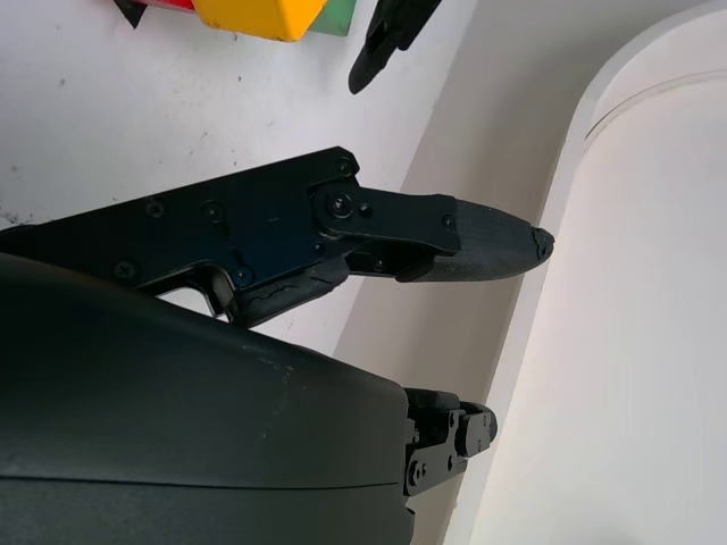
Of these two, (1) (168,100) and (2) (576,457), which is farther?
(2) (576,457)

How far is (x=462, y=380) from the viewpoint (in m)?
0.608

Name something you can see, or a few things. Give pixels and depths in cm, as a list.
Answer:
- yellow block (256, 17): 17.6 cm

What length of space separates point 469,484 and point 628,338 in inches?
13.49

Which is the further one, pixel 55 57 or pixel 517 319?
pixel 517 319

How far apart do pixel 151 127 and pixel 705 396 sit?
0.765m

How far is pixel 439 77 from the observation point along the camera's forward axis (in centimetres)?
68.9

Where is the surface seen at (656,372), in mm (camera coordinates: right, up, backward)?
(416, -147, -651)

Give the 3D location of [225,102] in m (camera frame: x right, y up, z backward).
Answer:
(-0.093, 0.107, -0.279)

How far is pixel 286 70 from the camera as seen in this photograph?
326 millimetres

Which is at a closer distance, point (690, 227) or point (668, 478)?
point (668, 478)

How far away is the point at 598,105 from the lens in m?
0.659

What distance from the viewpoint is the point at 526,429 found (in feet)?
2.061

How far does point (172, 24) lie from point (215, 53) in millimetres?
35

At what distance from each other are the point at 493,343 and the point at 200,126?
48.5 cm

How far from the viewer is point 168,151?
25.1 centimetres

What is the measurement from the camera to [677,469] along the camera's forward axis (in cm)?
60.7

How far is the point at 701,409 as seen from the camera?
63.2 centimetres
